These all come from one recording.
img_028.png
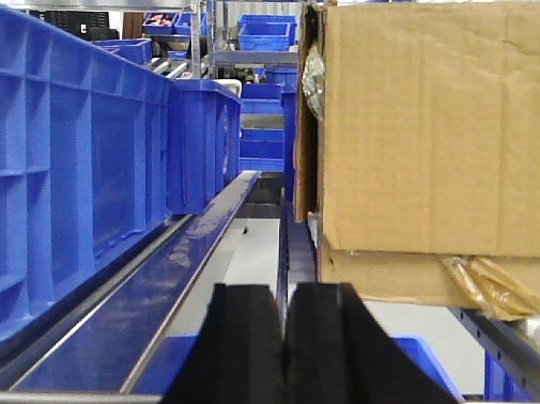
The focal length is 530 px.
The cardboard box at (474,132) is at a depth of 31.5 centimeters.
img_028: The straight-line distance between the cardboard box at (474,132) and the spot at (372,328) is 25.2 centimeters.
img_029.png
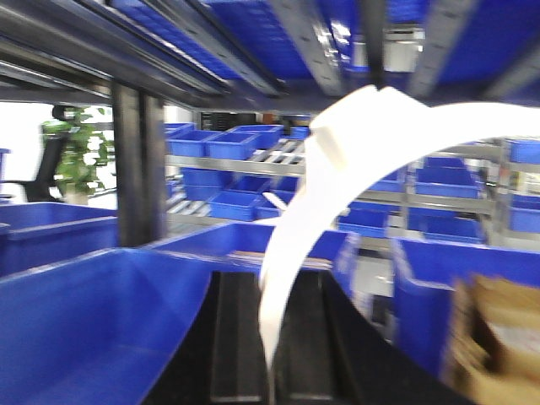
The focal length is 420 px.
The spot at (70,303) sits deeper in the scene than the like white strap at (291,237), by 45.9 centimeters.
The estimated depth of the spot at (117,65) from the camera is 70.1 centimeters.
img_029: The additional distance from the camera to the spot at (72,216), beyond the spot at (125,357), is 62.1 centimeters.
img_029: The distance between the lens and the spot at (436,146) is 9.8 centimeters.
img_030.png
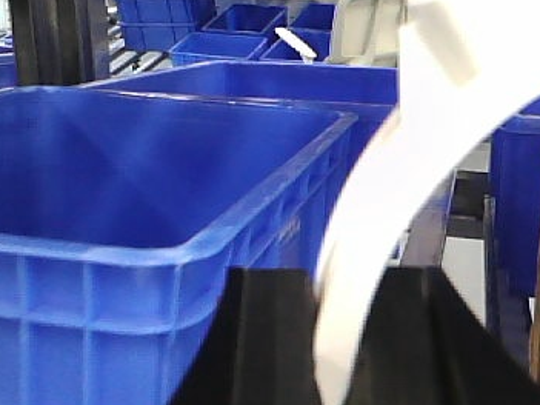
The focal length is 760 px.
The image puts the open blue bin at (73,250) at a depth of 30.1 centimeters.
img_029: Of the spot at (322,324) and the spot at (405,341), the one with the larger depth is the spot at (405,341).
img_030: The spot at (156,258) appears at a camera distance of 29.6 centimeters.
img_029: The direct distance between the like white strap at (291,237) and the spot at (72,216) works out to 128.6 centimeters.
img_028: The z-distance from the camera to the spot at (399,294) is 34.4 centimeters.
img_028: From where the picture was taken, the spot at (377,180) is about 32.4 centimeters away.
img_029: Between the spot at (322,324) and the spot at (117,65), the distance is 70.3 centimeters.
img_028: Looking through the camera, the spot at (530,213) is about 31.9 centimeters away.
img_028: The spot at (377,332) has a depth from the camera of 9.4 centimeters.
